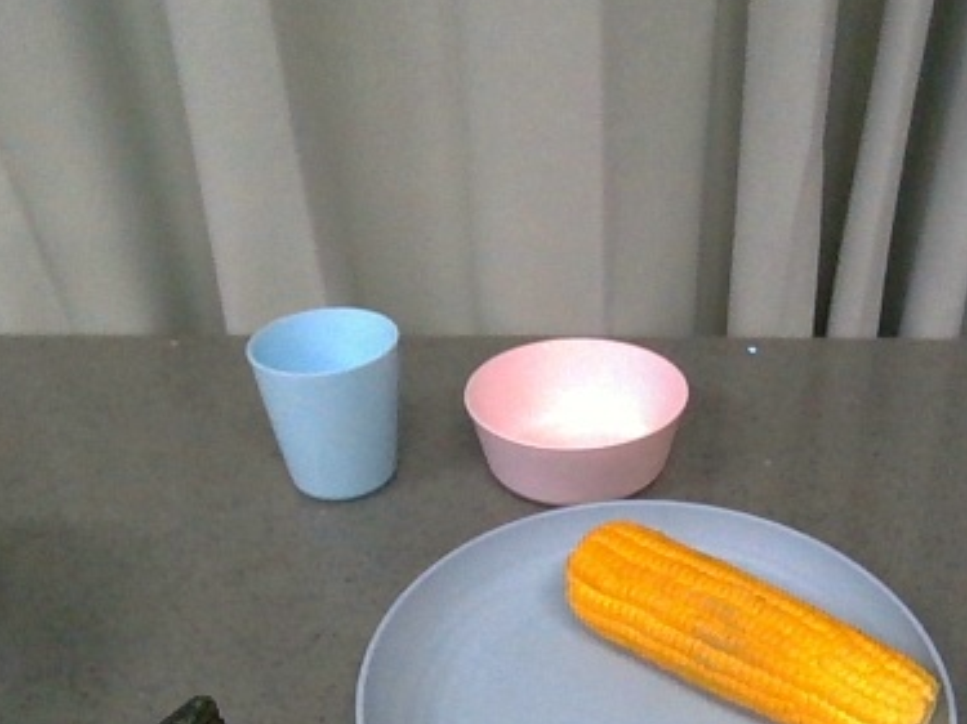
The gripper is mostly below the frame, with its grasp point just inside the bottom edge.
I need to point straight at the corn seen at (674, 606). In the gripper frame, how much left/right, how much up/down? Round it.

3 cm right, then 17 cm down

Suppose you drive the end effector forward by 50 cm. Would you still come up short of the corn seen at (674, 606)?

nope

